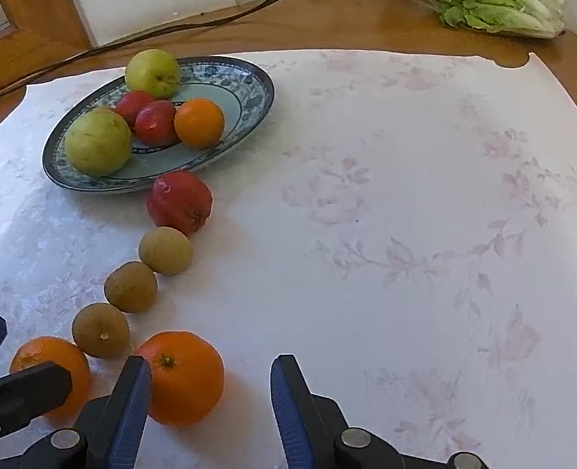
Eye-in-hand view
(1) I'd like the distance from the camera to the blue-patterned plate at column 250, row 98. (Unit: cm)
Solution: Approximately 26.7 cm.
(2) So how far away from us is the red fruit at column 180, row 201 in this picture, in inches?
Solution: The camera is 7.1 in from the red fruit at column 180, row 201.
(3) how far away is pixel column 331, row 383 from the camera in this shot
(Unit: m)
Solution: Looks like 0.144 m.
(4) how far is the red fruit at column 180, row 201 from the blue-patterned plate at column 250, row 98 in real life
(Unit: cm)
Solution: Best guess: 12.2 cm.
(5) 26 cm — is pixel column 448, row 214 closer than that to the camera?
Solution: yes
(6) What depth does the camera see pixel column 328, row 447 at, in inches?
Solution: 2.8 in from the camera.
